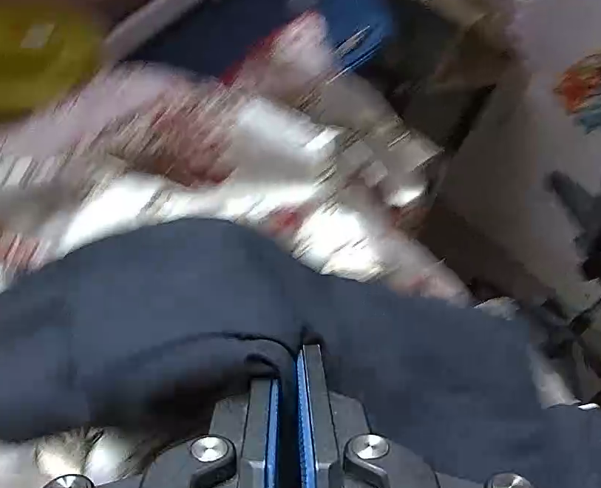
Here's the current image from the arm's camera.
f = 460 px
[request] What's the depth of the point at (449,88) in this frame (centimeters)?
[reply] Its depth is about 83 centimeters.
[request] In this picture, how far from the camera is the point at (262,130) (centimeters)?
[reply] Approximately 38 centimeters.
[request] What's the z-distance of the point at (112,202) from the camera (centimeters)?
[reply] It's about 25 centimeters away.
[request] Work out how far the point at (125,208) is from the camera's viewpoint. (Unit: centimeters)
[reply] I'd estimate 25 centimeters.
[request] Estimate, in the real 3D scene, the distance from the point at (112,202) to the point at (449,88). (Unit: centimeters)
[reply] Somewhere around 76 centimeters.
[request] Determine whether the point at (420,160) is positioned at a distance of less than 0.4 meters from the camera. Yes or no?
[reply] no
